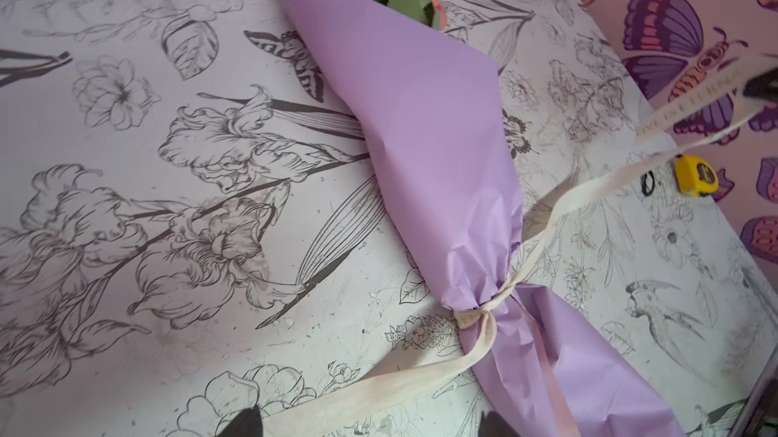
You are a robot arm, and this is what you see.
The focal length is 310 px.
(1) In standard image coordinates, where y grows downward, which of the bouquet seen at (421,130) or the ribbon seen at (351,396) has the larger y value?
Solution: the ribbon
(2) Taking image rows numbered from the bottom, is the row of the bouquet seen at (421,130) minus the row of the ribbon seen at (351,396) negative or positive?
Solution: positive
